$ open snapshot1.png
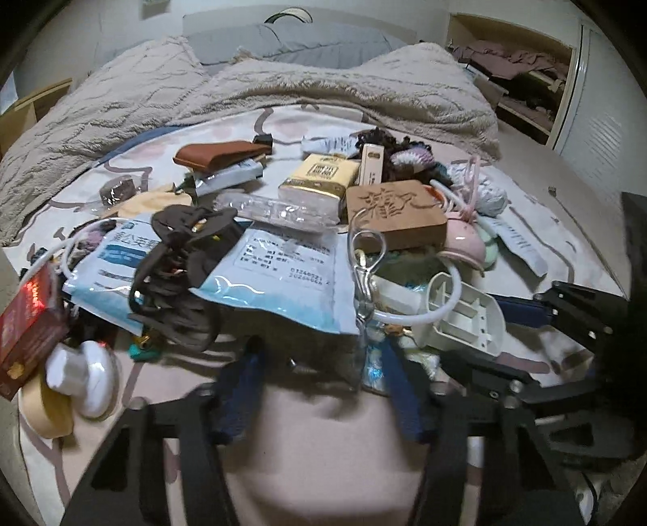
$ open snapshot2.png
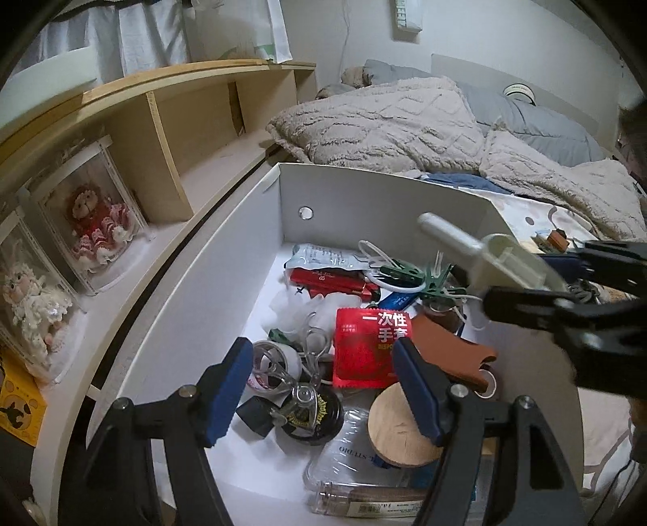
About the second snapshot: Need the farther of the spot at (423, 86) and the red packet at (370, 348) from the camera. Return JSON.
{"value": "spot at (423, 86)"}
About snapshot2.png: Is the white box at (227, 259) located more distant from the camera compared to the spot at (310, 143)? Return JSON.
{"value": false}
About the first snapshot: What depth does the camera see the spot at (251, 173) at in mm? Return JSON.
{"value_mm": 211}
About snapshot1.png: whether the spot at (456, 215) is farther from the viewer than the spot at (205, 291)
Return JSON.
{"value": true}
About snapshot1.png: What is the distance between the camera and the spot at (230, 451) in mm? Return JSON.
{"value_mm": 92}
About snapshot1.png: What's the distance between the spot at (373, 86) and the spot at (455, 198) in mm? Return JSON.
{"value_mm": 329}
